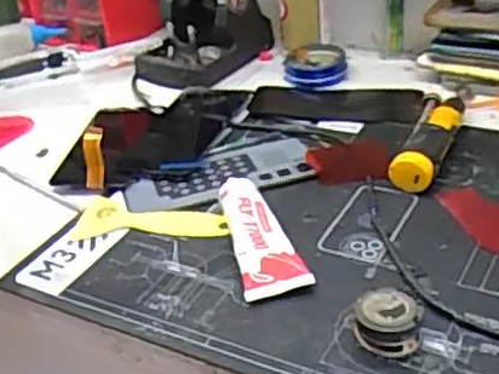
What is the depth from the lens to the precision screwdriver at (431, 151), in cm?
60.0
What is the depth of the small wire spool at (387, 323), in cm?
43.5
